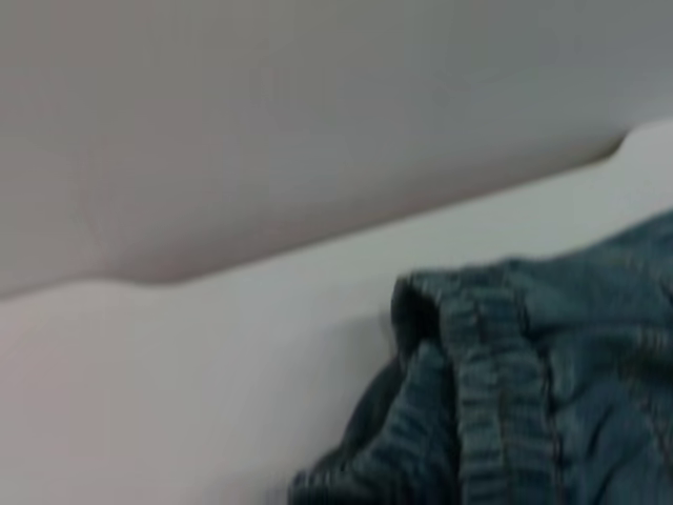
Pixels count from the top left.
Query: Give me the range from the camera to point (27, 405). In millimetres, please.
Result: 310 millimetres
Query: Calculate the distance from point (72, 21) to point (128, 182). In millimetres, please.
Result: 91 millimetres
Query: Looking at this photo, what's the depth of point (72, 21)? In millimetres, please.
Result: 269 millimetres
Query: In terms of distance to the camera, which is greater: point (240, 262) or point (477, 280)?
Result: point (240, 262)
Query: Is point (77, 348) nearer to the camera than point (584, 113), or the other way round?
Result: point (77, 348)
